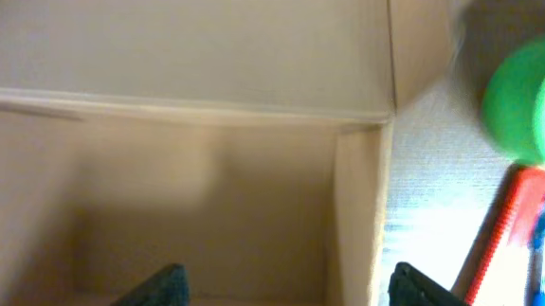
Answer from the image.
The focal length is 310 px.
Q1. How far must I push the gripper forward so the fingertips line up with the green roll? (in cm) No need to be exact.
A1. 10

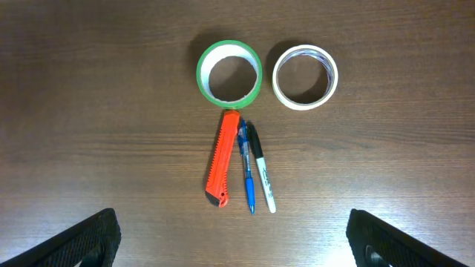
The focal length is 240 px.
Q2. How far must I push the gripper forward so the fingertips line up with the green roll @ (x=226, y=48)? (in cm) No need to be exact.
A2. 29

